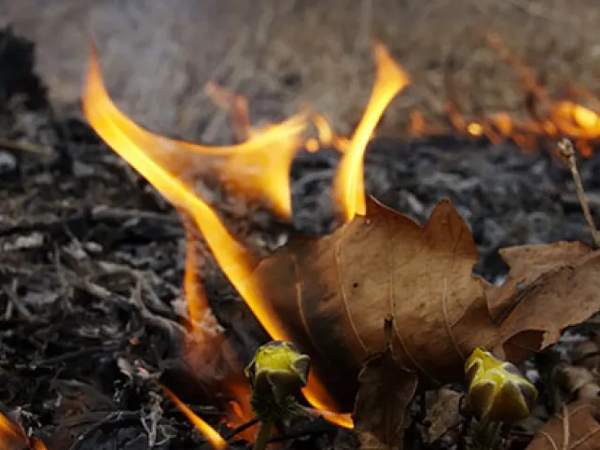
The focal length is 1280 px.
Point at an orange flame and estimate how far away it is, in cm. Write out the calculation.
Location: (194, 206)
Edges: (92, 49), (334, 409)
Span in pixels = sqrt((334 - 92)**2 + (409 - 49)**2) = 434 px
Real span ~ 13.0 cm
Distance = focal length * real span / span in pixels = 1280 * 13.0 / 434 = 38.3 cm
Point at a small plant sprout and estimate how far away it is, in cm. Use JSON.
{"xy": [491, 420], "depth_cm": 28.9}
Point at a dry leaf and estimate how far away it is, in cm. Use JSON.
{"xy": [449, 296], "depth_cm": 33.3}
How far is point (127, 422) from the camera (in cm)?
34.4
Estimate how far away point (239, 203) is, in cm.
53.8
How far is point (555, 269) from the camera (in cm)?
34.3
